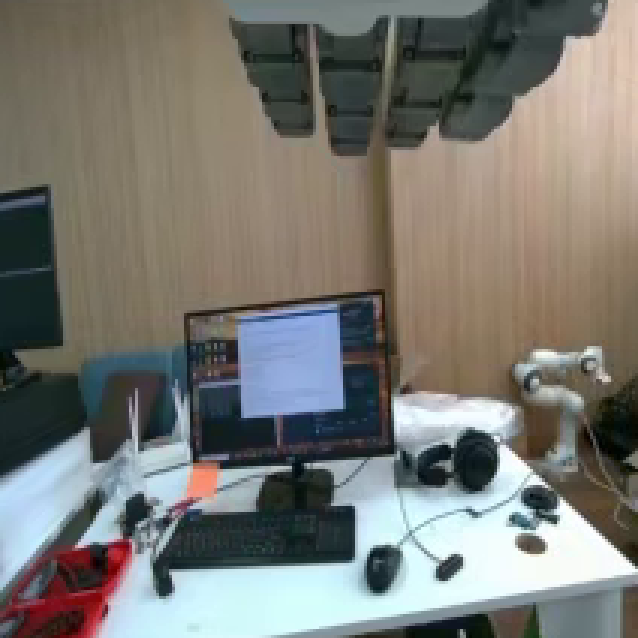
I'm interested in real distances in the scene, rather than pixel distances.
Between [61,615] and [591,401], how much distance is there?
119.69 inches

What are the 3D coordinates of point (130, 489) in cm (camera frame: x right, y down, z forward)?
(-51.2, 34.9, 112.3)

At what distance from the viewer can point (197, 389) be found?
1.10m

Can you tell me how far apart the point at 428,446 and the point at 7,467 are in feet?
3.56

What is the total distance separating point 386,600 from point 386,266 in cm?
198.5

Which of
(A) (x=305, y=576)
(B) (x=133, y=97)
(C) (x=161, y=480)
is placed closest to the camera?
(A) (x=305, y=576)

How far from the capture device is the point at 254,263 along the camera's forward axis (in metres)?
2.58

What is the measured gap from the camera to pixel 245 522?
0.99 metres

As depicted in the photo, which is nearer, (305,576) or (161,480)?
(305,576)

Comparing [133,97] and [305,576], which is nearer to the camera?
[305,576]

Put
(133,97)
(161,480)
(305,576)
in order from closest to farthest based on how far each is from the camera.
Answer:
(305,576) < (161,480) < (133,97)

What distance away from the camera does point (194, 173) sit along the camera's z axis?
252.0 cm

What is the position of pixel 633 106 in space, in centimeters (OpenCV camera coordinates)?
(194.4, -98.9, 250.1)

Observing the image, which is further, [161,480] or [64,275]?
[64,275]

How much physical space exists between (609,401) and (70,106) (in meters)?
3.73

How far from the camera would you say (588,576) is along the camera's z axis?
29.41 inches

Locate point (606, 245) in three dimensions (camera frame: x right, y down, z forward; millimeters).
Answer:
(1819, -352, 2567)

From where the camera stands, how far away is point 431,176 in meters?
2.39

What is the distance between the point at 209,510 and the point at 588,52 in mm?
2844

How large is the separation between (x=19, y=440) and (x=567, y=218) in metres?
2.82

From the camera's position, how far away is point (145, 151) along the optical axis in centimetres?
250.3

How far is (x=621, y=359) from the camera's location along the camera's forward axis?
2665 millimetres

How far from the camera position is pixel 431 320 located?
8.063 feet
